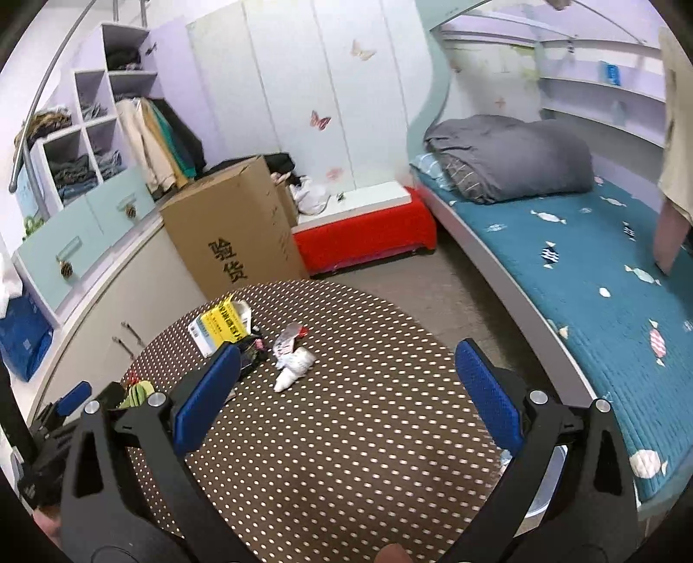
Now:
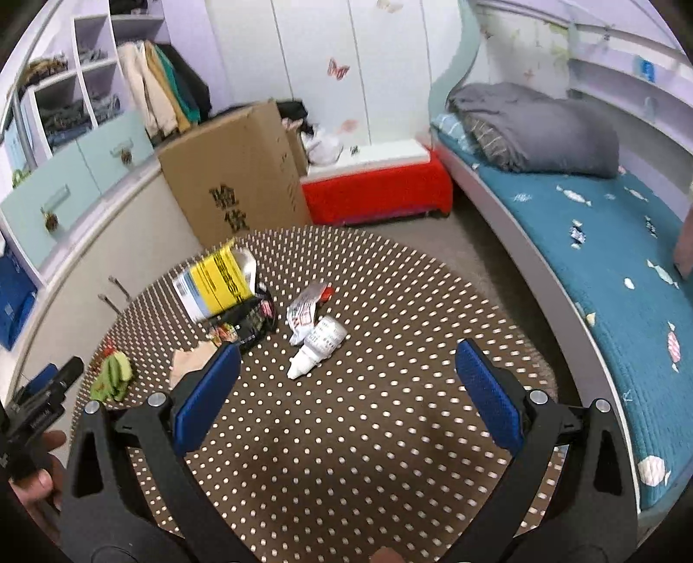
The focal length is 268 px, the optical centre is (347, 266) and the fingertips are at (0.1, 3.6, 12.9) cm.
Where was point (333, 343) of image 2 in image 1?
[305, 365]
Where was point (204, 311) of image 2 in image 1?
[212, 348]
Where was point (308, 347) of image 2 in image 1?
[288, 369]
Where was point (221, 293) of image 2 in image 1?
[226, 334]
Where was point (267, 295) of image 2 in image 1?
[259, 335]
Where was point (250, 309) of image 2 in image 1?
[247, 345]
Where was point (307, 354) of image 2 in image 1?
[287, 374]
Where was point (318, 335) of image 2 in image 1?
[294, 360]
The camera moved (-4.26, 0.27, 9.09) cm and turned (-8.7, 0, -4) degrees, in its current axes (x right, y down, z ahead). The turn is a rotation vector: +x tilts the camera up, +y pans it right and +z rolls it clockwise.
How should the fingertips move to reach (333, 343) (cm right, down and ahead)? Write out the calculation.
Match in image 1: (305, 365)
Lens distortion: too large to triangulate
Depth by eye ≈ 20.7 cm
Right of the camera ≈ -1.2 cm
Down from the camera ≈ 6.1 cm
Offset = (right, down, depth) - fingertips = (-1.2, 6.1, 20.7) - (0.1, 3.6, 12.9) = (-1.3, 2.5, 7.8) cm
Between the fingers? no
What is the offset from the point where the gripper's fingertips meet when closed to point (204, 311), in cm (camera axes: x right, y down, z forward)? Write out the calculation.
Match in image 1: (212, 348)
Lens distortion: too large to triangulate
Depth by eye ≈ 26.5 cm
Right of the camera ≈ -16.1 cm
Down from the camera ≈ 5.0 cm
Offset = (right, down, depth) - fingertips = (-16.1, 5.0, 26.5) - (0.1, 3.6, 12.9) = (-16.2, 1.4, 13.6) cm
Between the fingers? no
